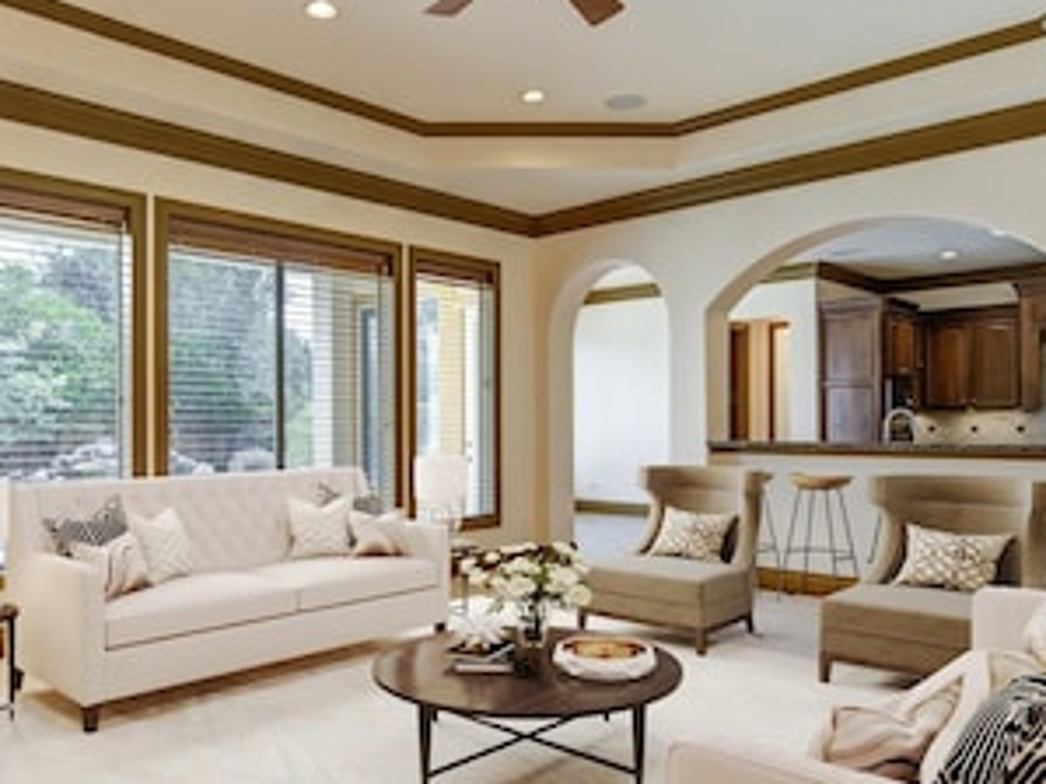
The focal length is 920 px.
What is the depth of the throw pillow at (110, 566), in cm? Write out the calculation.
Opposite edges: (72, 560), (140, 544)
Physical span ≈ 30.9 cm
Span in the image = √((140 - 72)² + (560 - 544)²) = 70 px
Distance from the camera = focal length · physical span / span in the image = 920 · 30.9 / 70 = 406.1 cm
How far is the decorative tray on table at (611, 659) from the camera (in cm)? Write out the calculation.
Opposite edges: (552, 654), (656, 663)
Physical span ≈ 37.4 cm
Span in the image = √((656 - 552)² + (663 - 654)²) = 104 px
Distance from the camera = focal length · physical span / span in the image = 920 · 37.4 / 104 = 330.8 cm
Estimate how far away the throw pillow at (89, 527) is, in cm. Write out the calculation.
Opposite edges: (48, 539), (125, 516)
Physical span ≈ 36.1 cm
Span in the image = √((125 - 48)² + (539 - 516)²) = 80 px
Distance from the camera = focal length · physical span / span in the image = 920 · 36.1 / 80 = 415.1 cm
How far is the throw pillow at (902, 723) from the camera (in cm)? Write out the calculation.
Opposite edges: (818, 758), (987, 689)
Physical span ≈ 37.4 cm
Span in the image = √((987 - 818)² + (758 - 689)²) = 183 px
Distance from the camera = focal length · physical span / span in the image = 920 · 37.4 / 183 = 188.0 cm
